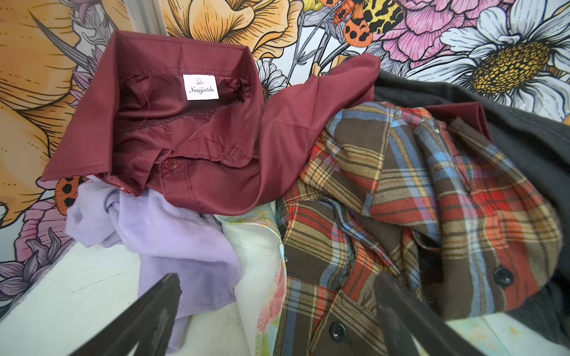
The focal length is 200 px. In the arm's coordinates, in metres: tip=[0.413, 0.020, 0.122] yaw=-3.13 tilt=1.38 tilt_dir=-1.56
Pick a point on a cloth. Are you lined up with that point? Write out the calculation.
Cloth: pixel (408, 200)
Going straight down, the gripper lands at: (274, 335)
Gap right in the image ≈ 0.101 m
Gap up in the image ≈ 0.061 m
Image right, in the arm's axes = (cos(yaw), sin(yaw)) = (cos(-3.13), sin(-3.13)) = (-1.000, -0.012)
Image up, in the arm's axes = (-sin(yaw), cos(yaw)) = (0.012, -1.000)
Move = gap right × image right + gap up × image up = 0.101 × (-1.000, -0.012) + 0.061 × (0.012, -1.000) = (-0.100, -0.062) m
New position = tip + move = (0.413, 0.020) + (-0.100, -0.062) = (0.313, -0.042) m
Length of the move = √((-0.100)² + (-0.062)²) = 0.118 m
Lined up (within 0.02 m)? 0.118 ≥ 0.02, so no
